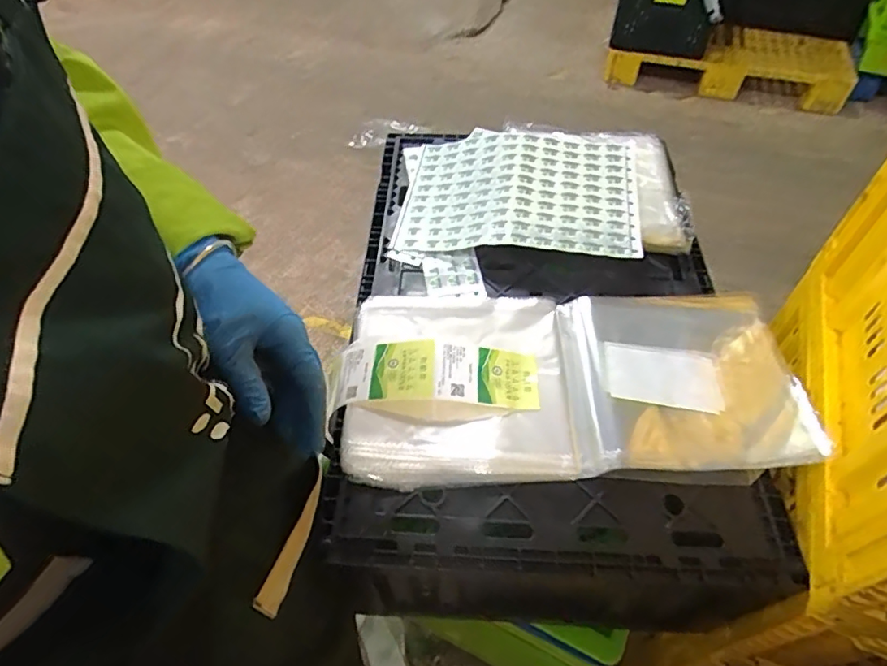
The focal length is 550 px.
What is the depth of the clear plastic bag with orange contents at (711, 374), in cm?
53.3
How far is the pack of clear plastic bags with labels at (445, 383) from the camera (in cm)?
53.2
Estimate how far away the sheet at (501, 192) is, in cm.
68.5
